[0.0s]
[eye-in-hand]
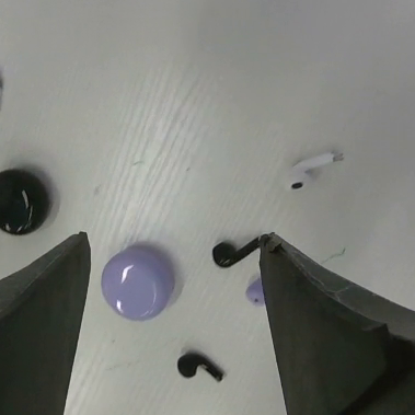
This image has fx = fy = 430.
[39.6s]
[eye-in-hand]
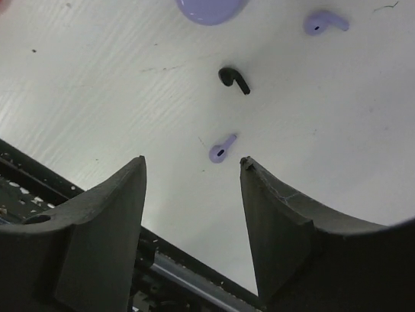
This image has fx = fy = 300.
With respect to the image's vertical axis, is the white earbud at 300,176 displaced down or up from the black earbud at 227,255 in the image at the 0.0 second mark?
up

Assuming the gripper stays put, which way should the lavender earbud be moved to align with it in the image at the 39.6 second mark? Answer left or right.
left

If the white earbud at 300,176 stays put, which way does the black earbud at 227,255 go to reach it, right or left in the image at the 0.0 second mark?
right

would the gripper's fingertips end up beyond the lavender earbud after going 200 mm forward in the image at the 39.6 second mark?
yes

